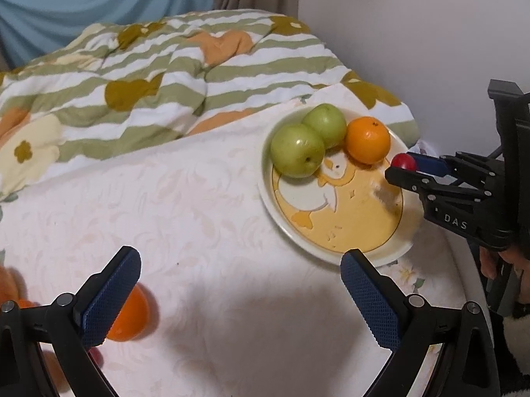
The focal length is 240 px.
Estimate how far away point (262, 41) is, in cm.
75.3
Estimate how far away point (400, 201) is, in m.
0.236
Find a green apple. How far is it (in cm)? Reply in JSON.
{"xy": [296, 149], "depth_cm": 21.8}
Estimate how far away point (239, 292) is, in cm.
19.6
